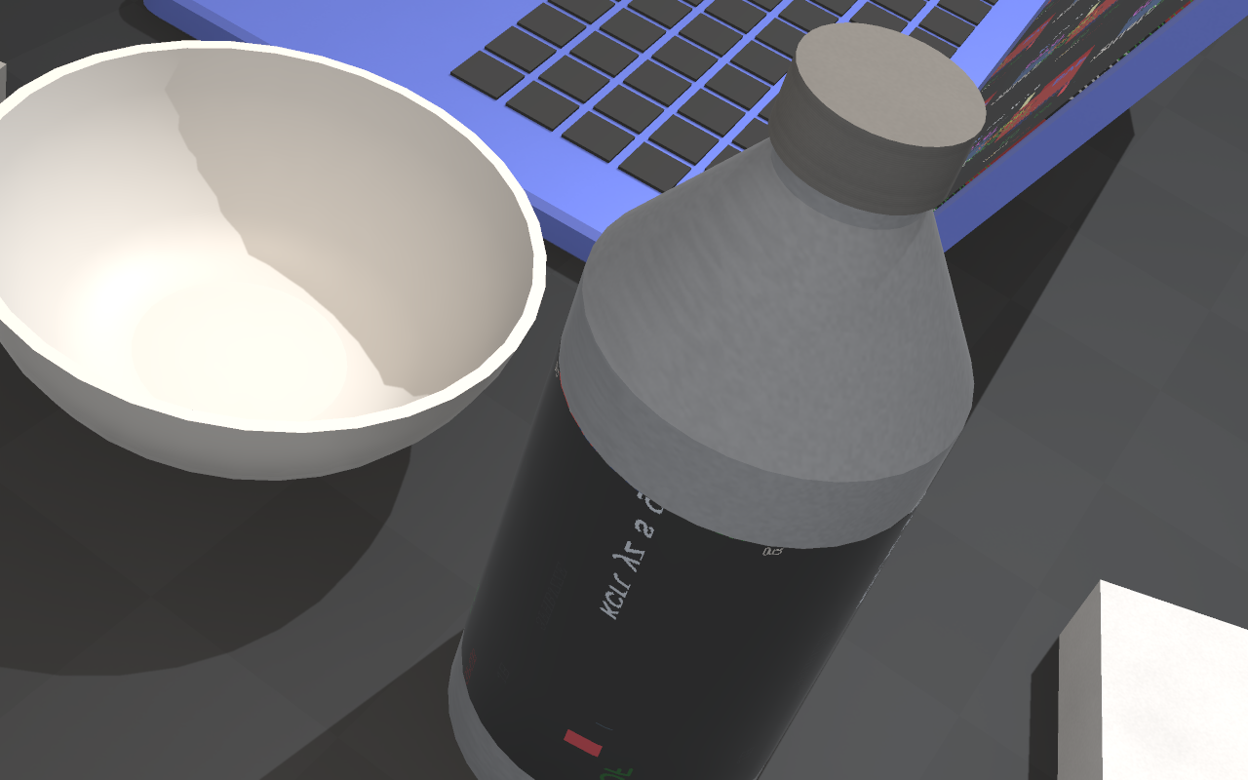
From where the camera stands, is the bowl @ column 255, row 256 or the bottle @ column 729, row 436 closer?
bottle
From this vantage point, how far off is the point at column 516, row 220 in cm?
40.4
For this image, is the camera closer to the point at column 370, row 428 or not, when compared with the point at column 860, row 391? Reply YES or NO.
NO
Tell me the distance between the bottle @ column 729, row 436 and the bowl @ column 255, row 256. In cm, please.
20.3
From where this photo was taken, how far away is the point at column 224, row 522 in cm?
37.6
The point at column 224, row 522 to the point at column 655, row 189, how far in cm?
16.6
